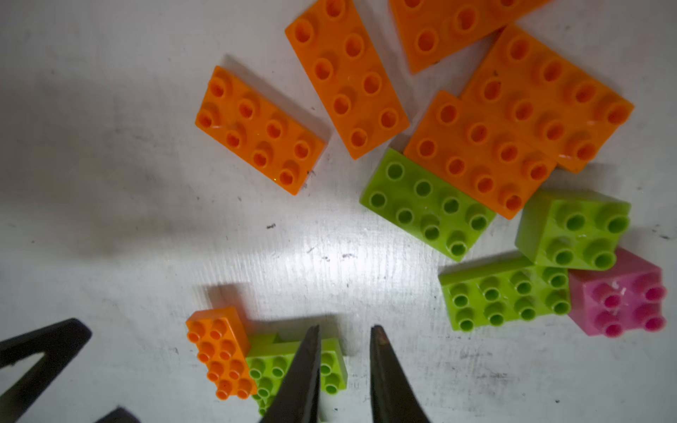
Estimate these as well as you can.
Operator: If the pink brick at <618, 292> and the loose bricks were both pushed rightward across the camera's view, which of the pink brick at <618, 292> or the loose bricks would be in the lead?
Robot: the pink brick
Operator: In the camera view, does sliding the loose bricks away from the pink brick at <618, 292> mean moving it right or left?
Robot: left
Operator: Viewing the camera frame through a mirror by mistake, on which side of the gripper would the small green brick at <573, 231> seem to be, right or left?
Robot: left
